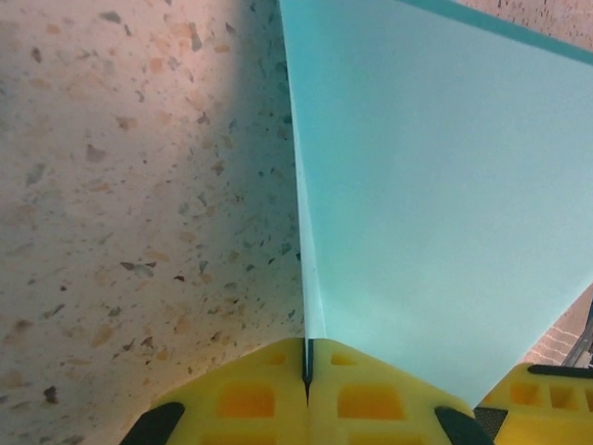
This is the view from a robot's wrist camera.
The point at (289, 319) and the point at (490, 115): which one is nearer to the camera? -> the point at (490, 115)
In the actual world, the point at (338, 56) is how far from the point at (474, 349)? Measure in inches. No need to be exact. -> 4 inches
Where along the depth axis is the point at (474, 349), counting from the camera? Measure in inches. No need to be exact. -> 5 inches
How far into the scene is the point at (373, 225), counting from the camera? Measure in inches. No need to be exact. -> 4 inches
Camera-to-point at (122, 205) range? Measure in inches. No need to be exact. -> 3 inches
